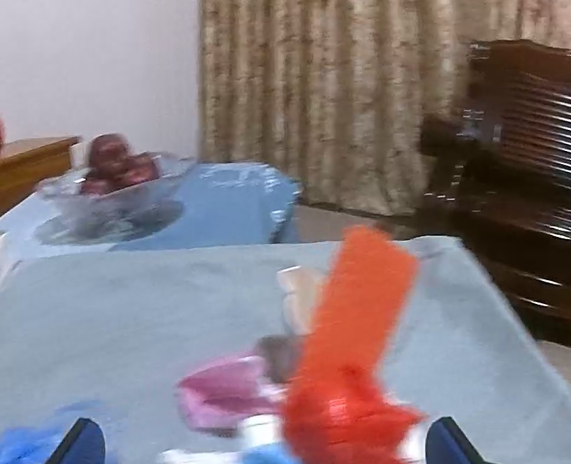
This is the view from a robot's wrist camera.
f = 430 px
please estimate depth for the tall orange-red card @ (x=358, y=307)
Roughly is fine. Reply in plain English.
By my estimate, the tall orange-red card @ (x=358, y=307) is 0.26 m from the camera.
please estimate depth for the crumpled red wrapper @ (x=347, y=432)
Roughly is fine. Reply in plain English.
By my estimate, the crumpled red wrapper @ (x=347, y=432) is 0.19 m from the camera.
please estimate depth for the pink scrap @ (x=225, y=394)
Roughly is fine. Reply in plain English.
By my estimate, the pink scrap @ (x=225, y=394) is 0.28 m from the camera.
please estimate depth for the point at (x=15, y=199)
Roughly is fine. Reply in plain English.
By my estimate, the point at (x=15, y=199) is 1.18 m from the camera.
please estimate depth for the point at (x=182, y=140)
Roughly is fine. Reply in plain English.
By my estimate, the point at (x=182, y=140) is 2.48 m from the camera.
